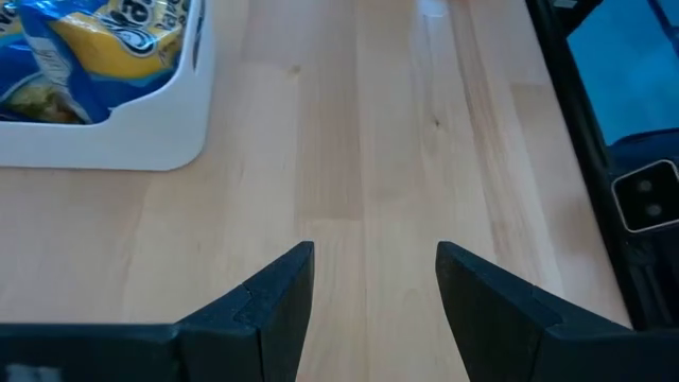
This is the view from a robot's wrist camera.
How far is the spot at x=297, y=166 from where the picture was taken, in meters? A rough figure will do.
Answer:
0.24 m
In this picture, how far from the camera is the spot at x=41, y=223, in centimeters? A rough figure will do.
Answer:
20 cm
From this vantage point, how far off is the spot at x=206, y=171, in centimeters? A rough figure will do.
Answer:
23 cm
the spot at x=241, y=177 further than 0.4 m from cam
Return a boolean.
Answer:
false
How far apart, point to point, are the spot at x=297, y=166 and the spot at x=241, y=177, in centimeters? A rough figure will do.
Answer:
4 cm
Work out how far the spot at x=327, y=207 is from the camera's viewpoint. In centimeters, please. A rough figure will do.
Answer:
24 cm
